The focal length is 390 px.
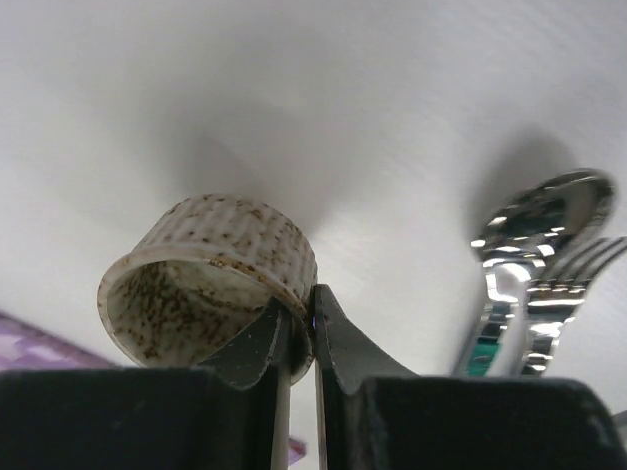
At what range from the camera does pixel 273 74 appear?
0.136 m

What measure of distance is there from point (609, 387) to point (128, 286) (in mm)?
245

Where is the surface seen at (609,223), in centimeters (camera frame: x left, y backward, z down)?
(-11.6, -15.1, -0.4)

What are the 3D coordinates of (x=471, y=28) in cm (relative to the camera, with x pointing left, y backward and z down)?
(-4.9, -11.9, -6.3)

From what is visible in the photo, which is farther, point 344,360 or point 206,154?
point 206,154

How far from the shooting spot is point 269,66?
5.30 inches

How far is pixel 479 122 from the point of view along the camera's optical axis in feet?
0.445

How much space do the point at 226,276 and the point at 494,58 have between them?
12.2cm

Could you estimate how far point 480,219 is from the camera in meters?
0.159

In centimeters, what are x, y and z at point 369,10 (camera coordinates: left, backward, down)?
(-1.7, -12.1, -6.9)

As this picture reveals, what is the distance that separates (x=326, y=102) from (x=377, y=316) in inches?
4.39

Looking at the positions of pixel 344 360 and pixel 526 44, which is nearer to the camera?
pixel 344 360

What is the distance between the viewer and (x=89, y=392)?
0.033m

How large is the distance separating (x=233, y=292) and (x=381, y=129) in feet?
0.283

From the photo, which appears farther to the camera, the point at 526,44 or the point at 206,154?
the point at 206,154

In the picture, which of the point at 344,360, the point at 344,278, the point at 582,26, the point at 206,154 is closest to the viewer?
the point at 344,360

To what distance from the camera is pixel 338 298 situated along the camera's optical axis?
196mm

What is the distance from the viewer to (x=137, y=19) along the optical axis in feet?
0.433

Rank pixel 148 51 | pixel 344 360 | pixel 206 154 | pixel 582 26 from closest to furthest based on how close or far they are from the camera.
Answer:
1. pixel 344 360
2. pixel 582 26
3. pixel 148 51
4. pixel 206 154

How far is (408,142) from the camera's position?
0.144 meters

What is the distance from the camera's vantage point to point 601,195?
139mm

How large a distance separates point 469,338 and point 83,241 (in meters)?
0.204
